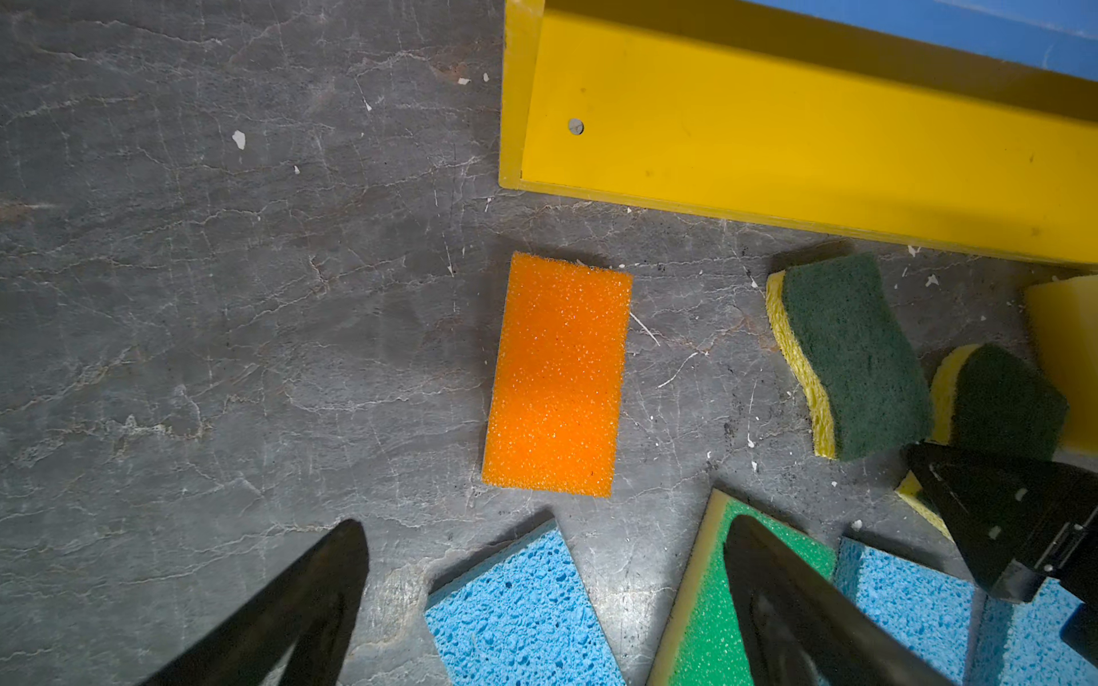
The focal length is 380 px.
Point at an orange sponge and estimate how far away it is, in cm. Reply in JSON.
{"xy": [557, 375], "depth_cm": 20.4}
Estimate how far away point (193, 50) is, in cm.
21.8
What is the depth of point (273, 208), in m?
0.214
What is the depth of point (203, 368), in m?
0.200
